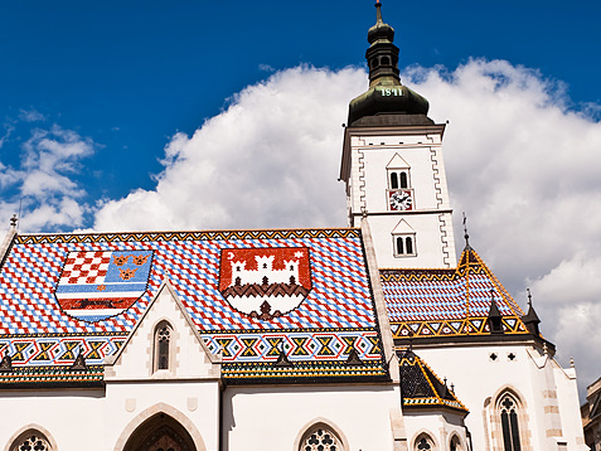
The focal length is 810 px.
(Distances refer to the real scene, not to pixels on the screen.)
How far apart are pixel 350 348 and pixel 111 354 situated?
9353mm

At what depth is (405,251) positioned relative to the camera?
48.1m

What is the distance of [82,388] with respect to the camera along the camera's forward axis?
29.8 m

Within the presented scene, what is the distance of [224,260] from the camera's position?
36.1 m

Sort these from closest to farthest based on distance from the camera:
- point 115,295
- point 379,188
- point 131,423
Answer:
point 131,423, point 115,295, point 379,188

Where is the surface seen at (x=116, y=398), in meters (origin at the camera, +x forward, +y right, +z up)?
(28.69, -6.69, -6.30)

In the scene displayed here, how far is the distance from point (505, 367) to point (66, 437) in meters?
19.0

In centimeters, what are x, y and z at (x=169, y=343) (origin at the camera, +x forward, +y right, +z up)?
(2974, -490, -441)

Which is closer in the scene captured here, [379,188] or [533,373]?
[533,373]

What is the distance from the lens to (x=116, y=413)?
2846cm

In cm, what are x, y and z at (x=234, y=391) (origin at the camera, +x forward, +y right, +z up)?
(2997, -247, -624)

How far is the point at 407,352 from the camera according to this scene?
34926 mm

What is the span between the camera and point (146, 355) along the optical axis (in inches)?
1154

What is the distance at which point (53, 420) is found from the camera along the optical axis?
29.4 metres

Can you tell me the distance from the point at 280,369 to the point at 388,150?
973 inches

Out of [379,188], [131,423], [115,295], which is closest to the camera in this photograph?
[131,423]

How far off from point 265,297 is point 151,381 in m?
6.95

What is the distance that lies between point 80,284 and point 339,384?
12.3 m

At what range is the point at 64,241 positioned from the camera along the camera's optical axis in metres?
37.0

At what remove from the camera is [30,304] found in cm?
3329

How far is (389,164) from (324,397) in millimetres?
24255

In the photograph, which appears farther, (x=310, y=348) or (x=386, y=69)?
(x=386, y=69)
